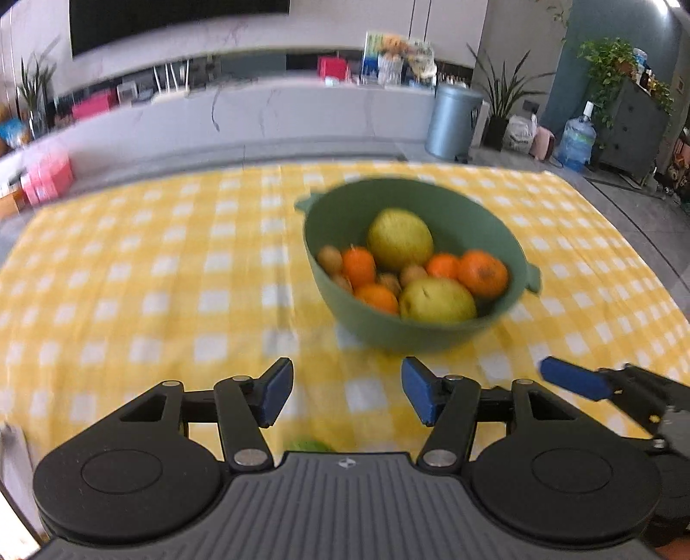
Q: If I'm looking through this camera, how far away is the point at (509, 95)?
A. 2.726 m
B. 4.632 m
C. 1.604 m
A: C
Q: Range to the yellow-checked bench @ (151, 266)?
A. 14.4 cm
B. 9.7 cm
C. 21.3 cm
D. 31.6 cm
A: D
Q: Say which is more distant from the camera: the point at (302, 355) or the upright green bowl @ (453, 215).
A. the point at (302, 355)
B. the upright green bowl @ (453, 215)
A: B
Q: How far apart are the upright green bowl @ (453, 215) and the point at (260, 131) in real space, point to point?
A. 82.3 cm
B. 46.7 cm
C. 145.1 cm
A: C
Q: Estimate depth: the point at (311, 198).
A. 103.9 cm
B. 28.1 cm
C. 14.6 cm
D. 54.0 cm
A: B
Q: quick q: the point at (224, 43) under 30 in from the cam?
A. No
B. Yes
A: A
